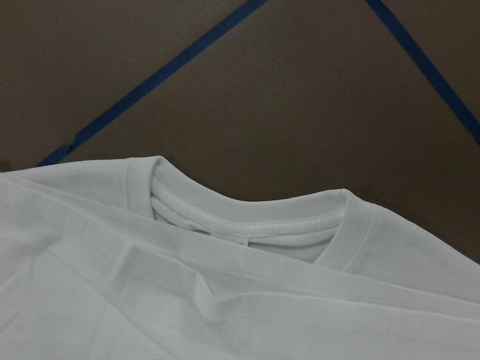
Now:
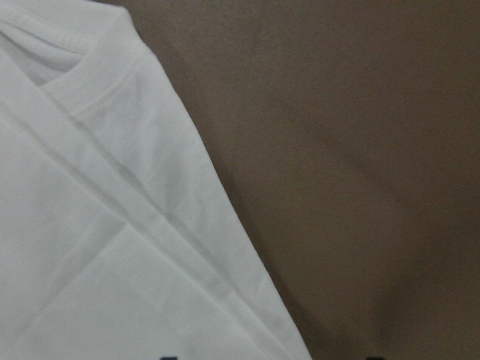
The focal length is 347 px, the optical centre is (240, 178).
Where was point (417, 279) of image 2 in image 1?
out of view
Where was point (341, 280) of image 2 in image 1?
out of view
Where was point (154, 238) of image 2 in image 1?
out of view
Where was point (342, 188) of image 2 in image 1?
out of view
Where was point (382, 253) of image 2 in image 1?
out of view
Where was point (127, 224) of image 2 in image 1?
out of view
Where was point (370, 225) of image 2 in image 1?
out of view
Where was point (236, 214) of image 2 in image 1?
out of view
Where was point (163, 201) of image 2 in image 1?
out of view
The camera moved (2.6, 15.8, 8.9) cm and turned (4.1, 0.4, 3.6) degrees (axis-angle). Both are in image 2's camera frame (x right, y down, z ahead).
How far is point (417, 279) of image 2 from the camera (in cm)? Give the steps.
In image 1: out of view, so can't triangulate
Depth by eye ≈ 15.7 cm
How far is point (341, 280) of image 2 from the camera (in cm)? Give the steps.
In image 1: out of view, so can't triangulate
Depth by eye ≈ 16.0 cm
